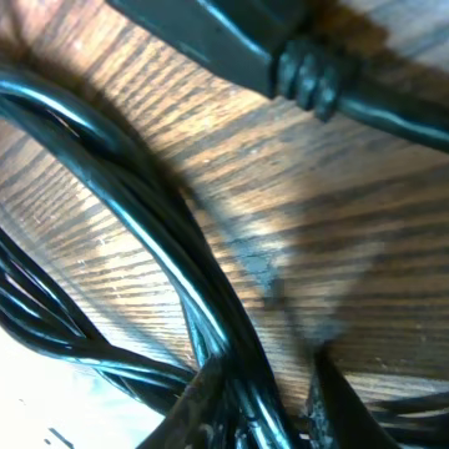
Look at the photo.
<question>Is the gap between the fingertips and the plug at <230, 33> smaller than 45 mm?</question>
<answer>No.</answer>
